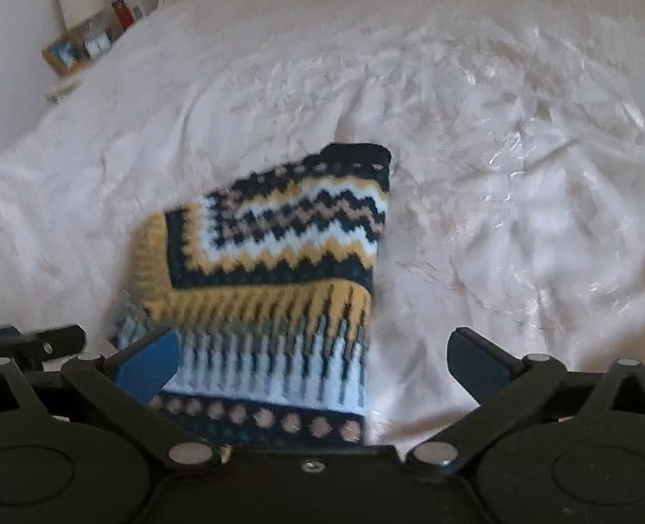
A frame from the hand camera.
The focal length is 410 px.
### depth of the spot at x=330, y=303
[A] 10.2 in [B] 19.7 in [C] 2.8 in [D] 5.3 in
[A]

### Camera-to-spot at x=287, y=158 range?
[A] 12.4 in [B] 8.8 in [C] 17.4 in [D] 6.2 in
[C]

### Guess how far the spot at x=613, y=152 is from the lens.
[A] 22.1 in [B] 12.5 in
[B]

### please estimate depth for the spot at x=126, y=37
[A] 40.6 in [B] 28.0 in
[A]

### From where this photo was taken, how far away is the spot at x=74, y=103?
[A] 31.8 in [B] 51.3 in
[A]

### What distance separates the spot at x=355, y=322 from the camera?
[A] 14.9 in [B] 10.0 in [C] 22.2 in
[B]

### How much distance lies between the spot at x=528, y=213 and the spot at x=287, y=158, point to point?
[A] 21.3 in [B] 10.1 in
[B]

